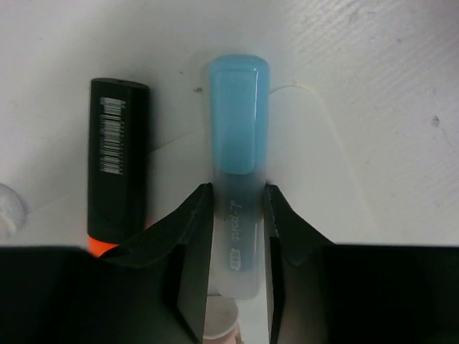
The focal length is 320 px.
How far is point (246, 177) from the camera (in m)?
0.136
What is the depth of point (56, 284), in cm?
3.5
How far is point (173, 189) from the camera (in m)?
0.154
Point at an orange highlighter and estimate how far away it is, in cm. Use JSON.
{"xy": [119, 111], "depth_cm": 12.9}
